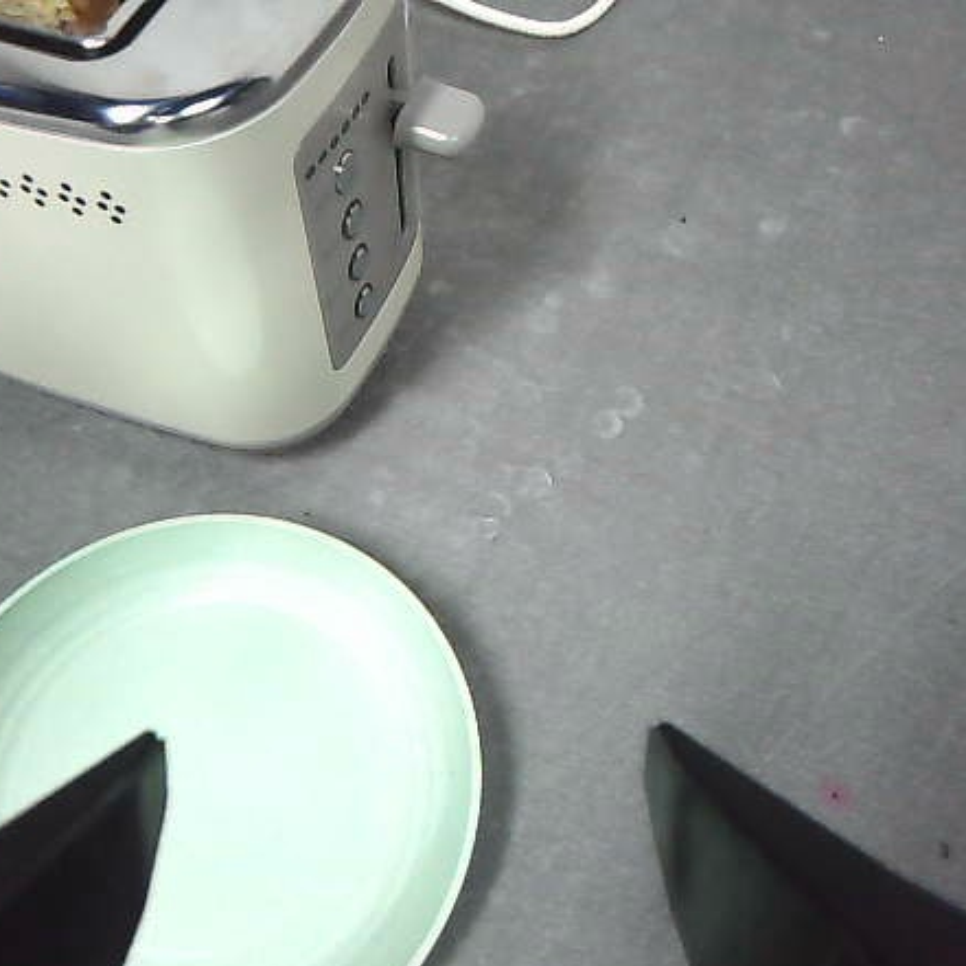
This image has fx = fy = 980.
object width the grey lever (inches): 1.1
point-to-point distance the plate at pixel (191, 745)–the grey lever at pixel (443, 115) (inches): 9.6
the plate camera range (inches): 14.4
